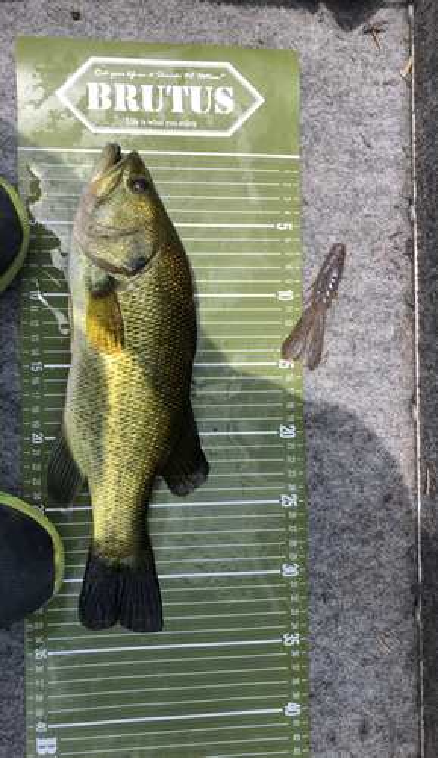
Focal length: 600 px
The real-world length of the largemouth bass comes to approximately 31.0 centimetres.
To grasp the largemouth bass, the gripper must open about 7.8 centimetres.
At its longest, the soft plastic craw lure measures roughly 9.8 centimetres.
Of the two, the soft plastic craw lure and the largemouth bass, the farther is the soft plastic craw lure.
